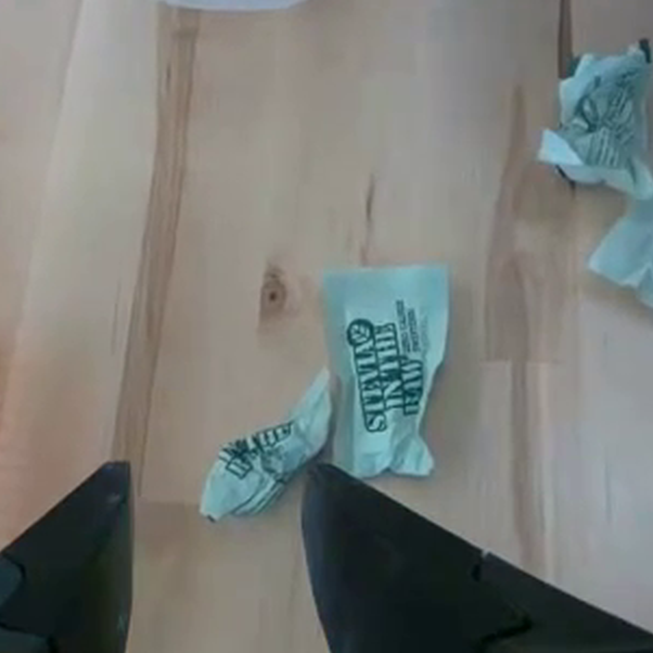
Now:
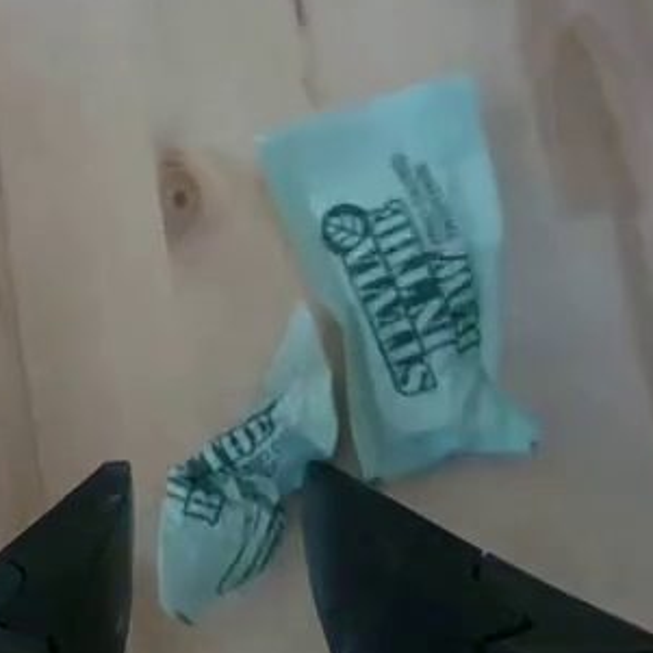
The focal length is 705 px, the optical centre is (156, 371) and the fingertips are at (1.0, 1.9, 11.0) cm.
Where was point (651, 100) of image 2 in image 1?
[550, 307]
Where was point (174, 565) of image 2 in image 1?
[213, 494]
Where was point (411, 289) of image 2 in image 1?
[385, 372]
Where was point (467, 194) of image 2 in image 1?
[429, 329]
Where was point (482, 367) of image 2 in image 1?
[415, 425]
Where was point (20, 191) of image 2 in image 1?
[182, 270]
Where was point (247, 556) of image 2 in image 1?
[254, 500]
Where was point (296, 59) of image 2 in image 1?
[360, 237]
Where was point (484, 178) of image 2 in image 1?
[442, 324]
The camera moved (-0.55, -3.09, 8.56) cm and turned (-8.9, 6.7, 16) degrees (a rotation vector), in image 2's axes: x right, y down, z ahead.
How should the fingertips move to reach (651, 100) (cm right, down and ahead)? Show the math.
Same point in image 1: (550, 307)
Lens distortion: small
Without the rotation = (550, 307) rotated by (8.9, -6.7, -16) degrees = (414, 108)
Shift in x = 414 - 651 = -237 px
Pixels from centre = 414 - 156 = 258 px
Depth = (focal length · move right - pixels from centre · move ahead) / shift = (705 · (-0.55) - 258 · 8.56) / (-237) = (-387.75 - 2208.48) / (-237) = -2596.23 / (-237) = 11.0 cm
Right of the camera = (x - centre x) · depth / focal length = (651 - 156) · 11.0 / 705 = 7.7 cm
Down from the camera = (y - centre y) · depth / focal length = (100 - 371) · 11.0 / 705 = -4.2 cm
From the fingertips = (right, down, depth) - fingertips = (7.7, -4.2, 11.0) - (1.0, 1.9, 11.0) = (6.7, -6.1, 0.0) cm
Would the fingertips close on that exact spot? no
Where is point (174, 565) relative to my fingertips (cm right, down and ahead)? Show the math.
Same point in image 1: (213, 494)
Lens distortion: small
Without the rotation = (213, 494) rotated by (8.9, -6.7, -16) degrees = (147, 376)
Shift in y = 376 - 565 = -189 px
Pixels from centre = 376 - 371 = 5 px
Depth = (focal length · move down - pixels from centre · move ahead) / shift = (705 · (-3.09) - 5 · 8.56) / (-189) = (-2178.45 - 42.8) / (-189) = -2221.25 / (-189) = 11.8 cm
Right of the camera = (x - centre x) · depth / focal length = (174 - 156) · 11.8 / 705 = 0.3 cm
Down from the camera = (y - centre y) · depth / focal length = (565 - 371) · 11.8 / 705 = 3.2 cm
From the fingertips = (right, down, depth) - fingertips = (0.3, 3.2, 11.8) - (1.0, 1.9, 11.0) = (-0.7, 1.3, 0.8) cm
Would the fingertips close on that exact spot? maybe
